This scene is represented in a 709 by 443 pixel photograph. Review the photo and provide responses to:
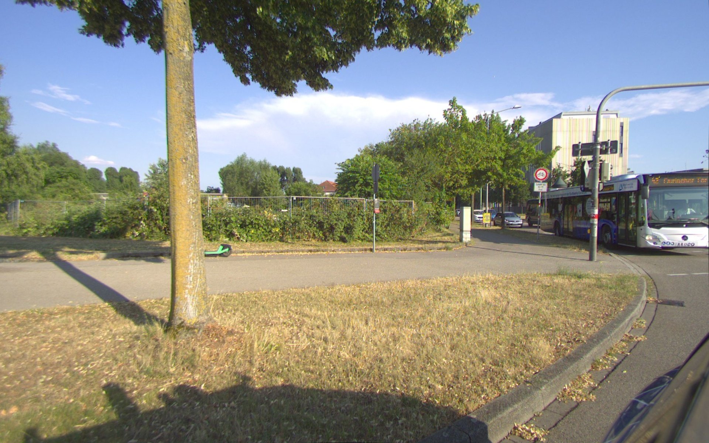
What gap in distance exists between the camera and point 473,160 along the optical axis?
1065 inches

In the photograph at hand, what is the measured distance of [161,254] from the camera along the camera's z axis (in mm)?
9353

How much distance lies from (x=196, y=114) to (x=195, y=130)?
176 mm

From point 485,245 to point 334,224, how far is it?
6.33m

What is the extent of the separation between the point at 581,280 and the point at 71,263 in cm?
1095

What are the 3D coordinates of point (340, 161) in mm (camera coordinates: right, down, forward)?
(-495, -2824, 19345)

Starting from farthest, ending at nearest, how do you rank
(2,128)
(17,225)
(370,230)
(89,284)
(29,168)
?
1. (29,168)
2. (2,128)
3. (17,225)
4. (370,230)
5. (89,284)

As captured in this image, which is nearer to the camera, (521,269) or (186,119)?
(186,119)

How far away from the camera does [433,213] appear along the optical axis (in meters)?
26.3

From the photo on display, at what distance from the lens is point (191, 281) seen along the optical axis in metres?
6.75

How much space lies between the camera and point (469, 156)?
26121mm

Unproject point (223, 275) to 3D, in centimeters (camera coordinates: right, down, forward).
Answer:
(-250, 112, 729)

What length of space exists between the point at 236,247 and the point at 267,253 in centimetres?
202

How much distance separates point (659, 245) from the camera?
13.2 m

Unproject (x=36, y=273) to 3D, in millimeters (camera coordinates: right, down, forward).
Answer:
(-5972, 1030, 6993)

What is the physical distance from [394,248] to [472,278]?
4.72 meters

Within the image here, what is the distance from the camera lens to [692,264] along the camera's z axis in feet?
34.9

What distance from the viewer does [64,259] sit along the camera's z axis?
28.1 ft

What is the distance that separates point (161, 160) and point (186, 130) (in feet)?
242

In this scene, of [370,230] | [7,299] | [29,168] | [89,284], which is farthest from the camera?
[29,168]

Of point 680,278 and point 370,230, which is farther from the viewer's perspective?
point 370,230

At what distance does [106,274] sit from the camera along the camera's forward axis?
7096 millimetres

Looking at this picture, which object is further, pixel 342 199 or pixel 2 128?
pixel 2 128
